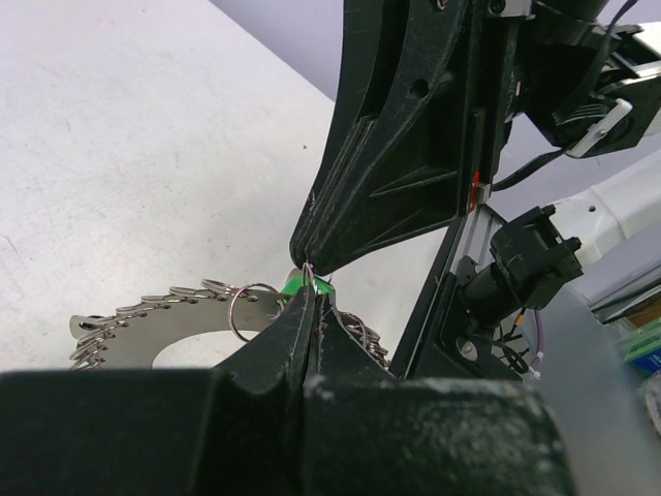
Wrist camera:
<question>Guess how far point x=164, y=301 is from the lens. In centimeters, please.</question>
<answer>Around 16.4 centimeters.</answer>
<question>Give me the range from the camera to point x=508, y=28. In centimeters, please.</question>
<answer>Around 15.5 centimeters.</answer>
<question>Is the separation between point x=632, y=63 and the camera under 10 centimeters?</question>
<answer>No.</answer>
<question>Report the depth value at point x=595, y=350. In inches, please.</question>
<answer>Around 24.8 inches.</answer>
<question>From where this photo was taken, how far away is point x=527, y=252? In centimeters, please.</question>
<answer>Around 42.3 centimeters.</answer>
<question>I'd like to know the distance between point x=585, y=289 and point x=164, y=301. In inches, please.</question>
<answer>Around 30.6 inches.</answer>
